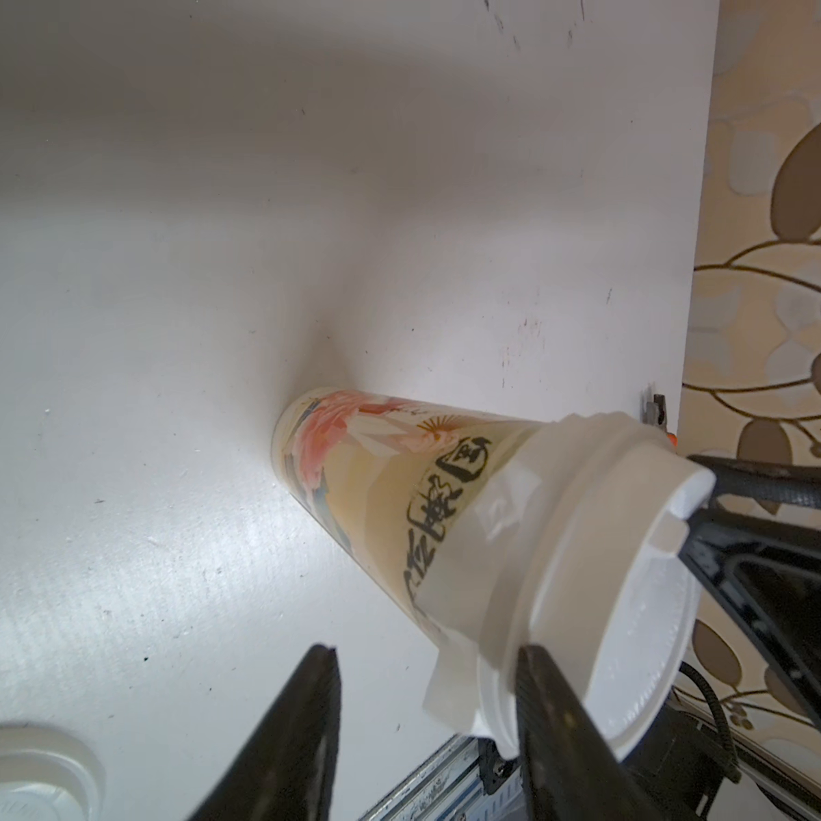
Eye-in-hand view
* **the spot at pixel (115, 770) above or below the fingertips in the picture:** below
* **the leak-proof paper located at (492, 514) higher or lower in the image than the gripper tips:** higher
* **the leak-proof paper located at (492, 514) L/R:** right
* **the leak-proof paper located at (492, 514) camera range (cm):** 11
